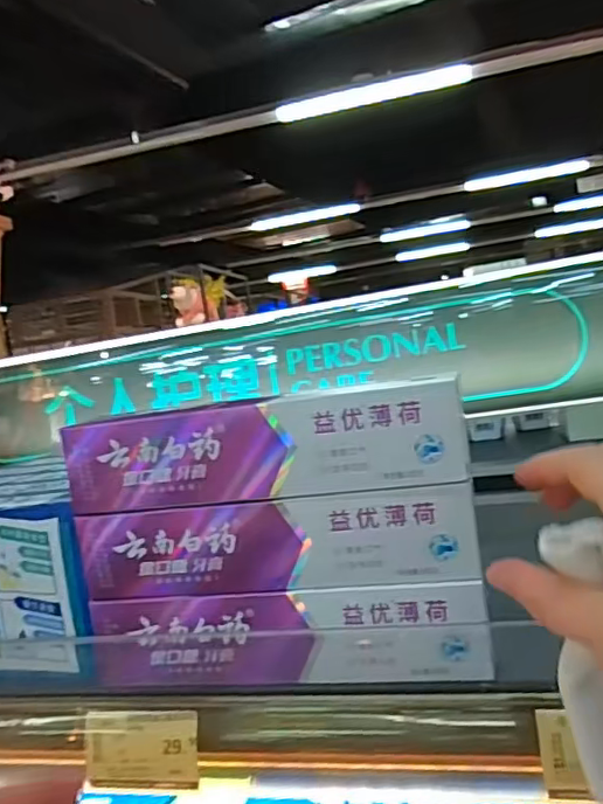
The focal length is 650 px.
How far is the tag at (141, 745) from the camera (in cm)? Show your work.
Edge pixels: (84, 749), (198, 750)
Actual span ≈ 6.0 cm
Span in the image = √((198 − 84)² + (750 − 749)²) = 114 px
Depth = focal length × actual span ÷ span in the image = 650 × 6.0 ÷ 114 = 34.2 cm
